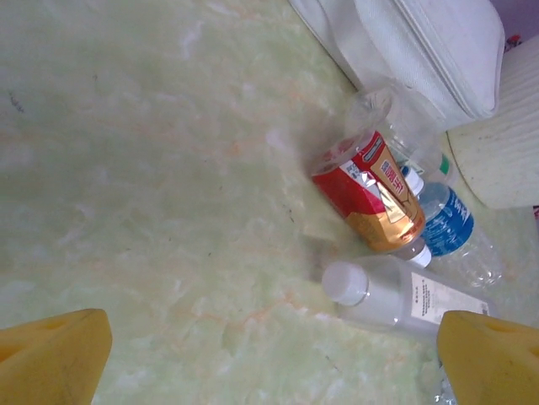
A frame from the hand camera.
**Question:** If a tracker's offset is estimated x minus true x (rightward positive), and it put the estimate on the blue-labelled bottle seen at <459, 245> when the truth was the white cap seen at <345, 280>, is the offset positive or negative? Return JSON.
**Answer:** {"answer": "positive"}

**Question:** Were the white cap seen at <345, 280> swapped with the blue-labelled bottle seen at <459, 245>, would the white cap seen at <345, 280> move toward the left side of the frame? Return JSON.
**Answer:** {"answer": "no"}

